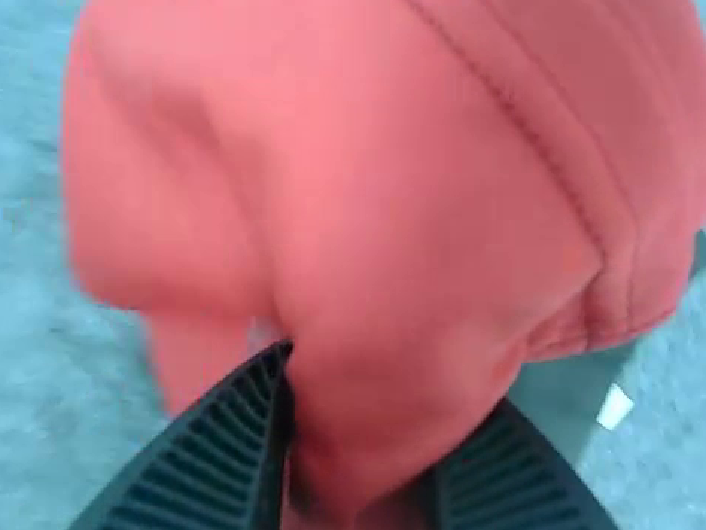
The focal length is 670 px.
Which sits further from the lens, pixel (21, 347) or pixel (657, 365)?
pixel (657, 365)
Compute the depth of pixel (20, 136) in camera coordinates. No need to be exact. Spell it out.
twenty-eight centimetres
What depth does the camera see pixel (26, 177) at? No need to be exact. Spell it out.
twenty-eight centimetres
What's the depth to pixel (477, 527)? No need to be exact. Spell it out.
nine centimetres
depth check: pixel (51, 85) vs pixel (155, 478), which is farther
pixel (51, 85)
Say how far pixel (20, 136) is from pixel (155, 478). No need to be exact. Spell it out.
twenty-three centimetres
